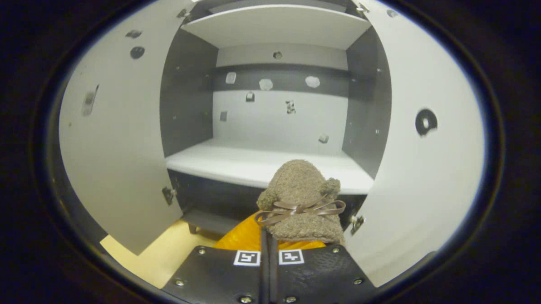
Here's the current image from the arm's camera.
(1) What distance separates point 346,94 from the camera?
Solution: Depth: 0.425m.
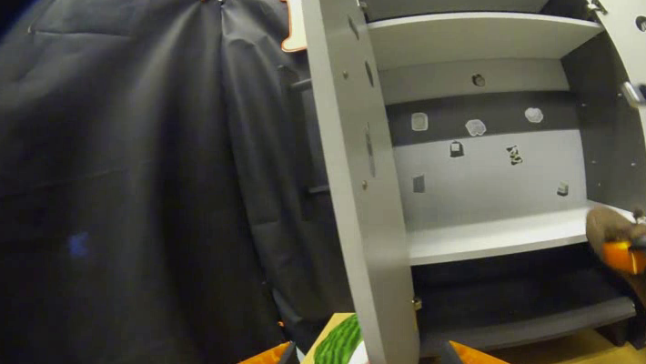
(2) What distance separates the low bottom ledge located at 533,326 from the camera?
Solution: Depth: 0.364m.
